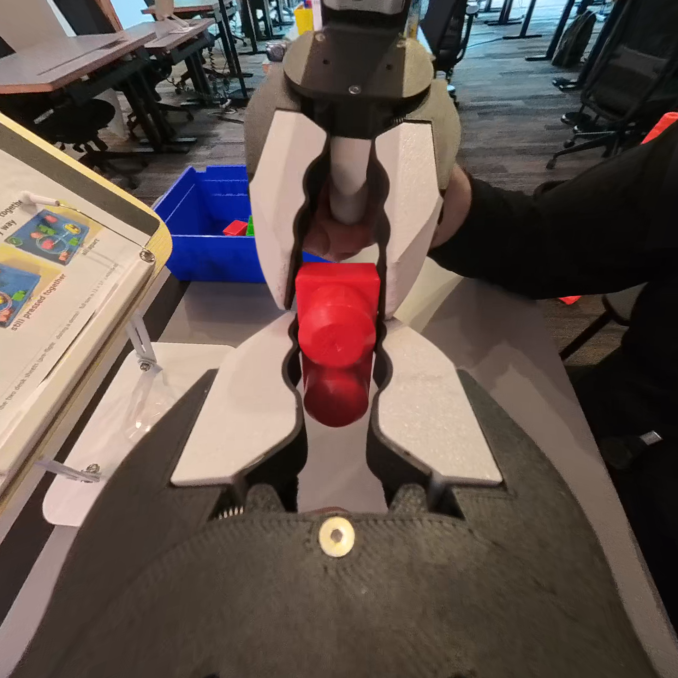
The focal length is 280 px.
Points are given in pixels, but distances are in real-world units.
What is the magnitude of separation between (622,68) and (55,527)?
307.0 centimetres

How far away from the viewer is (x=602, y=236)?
32.4 cm

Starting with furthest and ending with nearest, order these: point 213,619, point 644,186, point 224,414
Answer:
1. point 644,186
2. point 224,414
3. point 213,619

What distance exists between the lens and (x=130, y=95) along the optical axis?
2306mm

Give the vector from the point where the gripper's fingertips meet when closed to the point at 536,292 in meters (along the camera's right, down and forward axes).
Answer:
(0.298, -0.061, 0.287)

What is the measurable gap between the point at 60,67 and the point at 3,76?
0.888 feet

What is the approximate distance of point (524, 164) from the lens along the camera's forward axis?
218.0 cm

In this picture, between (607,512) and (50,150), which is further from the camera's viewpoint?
(607,512)

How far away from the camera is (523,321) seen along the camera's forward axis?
41.1cm

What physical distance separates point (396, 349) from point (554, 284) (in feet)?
1.409

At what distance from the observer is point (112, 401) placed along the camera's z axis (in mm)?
370

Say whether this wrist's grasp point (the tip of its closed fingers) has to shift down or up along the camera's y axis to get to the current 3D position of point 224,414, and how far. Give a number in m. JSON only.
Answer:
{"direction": "down", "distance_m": 0.030}

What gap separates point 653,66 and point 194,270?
2637 millimetres

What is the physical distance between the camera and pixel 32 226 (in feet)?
0.743

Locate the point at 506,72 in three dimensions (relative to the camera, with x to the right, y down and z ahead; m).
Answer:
(2.026, -3.228, 3.447)

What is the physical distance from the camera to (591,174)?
0.327 meters

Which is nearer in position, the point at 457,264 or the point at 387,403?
the point at 387,403

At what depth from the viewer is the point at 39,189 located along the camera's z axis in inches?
9.40

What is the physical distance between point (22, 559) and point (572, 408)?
607mm

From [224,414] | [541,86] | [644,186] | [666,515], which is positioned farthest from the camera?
[541,86]

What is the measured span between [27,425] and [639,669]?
265mm

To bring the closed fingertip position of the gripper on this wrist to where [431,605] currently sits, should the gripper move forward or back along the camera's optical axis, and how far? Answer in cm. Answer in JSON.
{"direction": "back", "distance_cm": 10.1}

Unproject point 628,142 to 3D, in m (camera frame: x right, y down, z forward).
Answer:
(2.106, -1.431, 2.068)

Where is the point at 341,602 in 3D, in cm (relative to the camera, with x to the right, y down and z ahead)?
(0.0, 3.9, 4.2)

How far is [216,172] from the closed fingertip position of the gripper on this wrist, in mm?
543

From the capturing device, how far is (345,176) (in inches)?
6.26

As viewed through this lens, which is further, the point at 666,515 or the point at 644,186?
the point at 644,186
